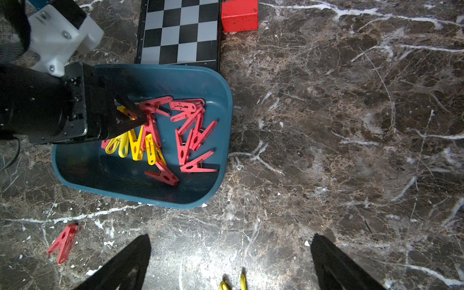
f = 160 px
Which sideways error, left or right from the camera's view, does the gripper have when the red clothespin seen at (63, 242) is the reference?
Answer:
right
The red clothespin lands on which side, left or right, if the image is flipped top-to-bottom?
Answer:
left
